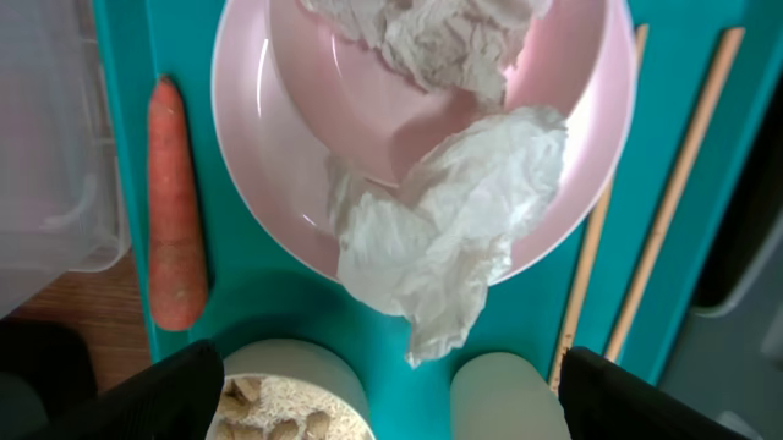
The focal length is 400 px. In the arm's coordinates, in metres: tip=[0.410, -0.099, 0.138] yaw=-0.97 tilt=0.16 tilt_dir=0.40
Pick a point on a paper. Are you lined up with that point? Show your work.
Paper: pixel (428, 237)
Spot straight below the gripper: (385, 267)
Gap right in the image ≈ 0.015 m
Gap up in the image ≈ 0.014 m
Image right, in the arm's axes = (cos(yaw), sin(yaw)) = (cos(-0.97), sin(-0.97)) = (0.565, -0.825)
Image up, in the arm's axes = (-sin(yaw), cos(yaw)) = (0.825, 0.565)
Move = gap right · image right + gap up · image up = 0.015 · (0.565, -0.825) + 0.014 · (0.825, 0.565) = (0.020, -0.004) m
Goal = tip + move = (0.410, -0.099) + (0.020, -0.004) = (0.430, -0.103) m
Distance to move = √(0.020² + (-0.004)²) = 0.02040 m
Lined up (within 0.02 m)? 0.02040 ≥ 0.02, so no
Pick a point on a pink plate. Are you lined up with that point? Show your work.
Pink plate: pixel (275, 154)
Spot straight below the gripper: (385, 267)
Gap right in the image ≈ -0.053 m
Gap up in the image ≈ 0.033 m
Image right, in the arm's axes = (cos(yaw), sin(yaw)) = (cos(-0.97), sin(-0.97)) = (0.565, -0.825)
Image up, in the arm's axes = (-sin(yaw), cos(yaw)) = (0.825, 0.565)
Move = gap right · image right + gap up · image up = -0.053 · (0.565, -0.825) + 0.033 · (0.825, 0.565) = (-0.003, 0.062) m
Goal = tip + move = (0.410, -0.099) + (-0.003, 0.062) = (0.407, -0.037) m
Distance to move = √((-0.003)² + 0.062²) = 0.062 m
Lined up (within 0.02 m)? 0.062 ≥ 0.02, so no
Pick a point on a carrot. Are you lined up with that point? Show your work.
Carrot: pixel (178, 267)
Spot straight below the gripper: (385, 267)
Gap right in the image ≈ -0.104 m
Gap up in the image ≈ -0.022 m
Image right, in the arm's axes = (cos(yaw), sin(yaw)) = (cos(-0.97), sin(-0.97)) = (0.565, -0.825)
Image up, in the arm's axes = (-sin(yaw), cos(yaw)) = (0.825, 0.565)
Move = gap right · image right + gap up · image up = -0.104 · (0.565, -0.825) + (-0.022) · (0.825, 0.565) = (-0.077, 0.073) m
Goal = tip + move = (0.410, -0.099) + (-0.077, 0.073) = (0.333, -0.026) m
Distance to move = √((-0.077)² + 0.073²) = 0.106 m
Lined up (within 0.02 m)? 0.106 ≥ 0.02, so no
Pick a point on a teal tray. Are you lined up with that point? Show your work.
Teal tray: pixel (273, 300)
Spot straight below the gripper: (385, 267)
Gap right in the image ≈ -0.065 m
Gap up in the image ≈ -0.055 m
Image right, in the arm's axes = (cos(yaw), sin(yaw)) = (cos(-0.97), sin(-0.97)) = (0.565, -0.825)
Image up, in the arm's axes = (-sin(yaw), cos(yaw)) = (0.825, 0.565)
Move = gap right · image right + gap up · image up = -0.065 · (0.565, -0.825) + (-0.055) · (0.825, 0.565) = (-0.082, 0.023) m
Goal = tip + move = (0.410, -0.099) + (-0.082, 0.023) = (0.328, -0.076) m
Distance to move = √((-0.082)² + 0.023²) = 0.085 m
Lined up (within 0.02 m)? 0.085 ≥ 0.02, so no
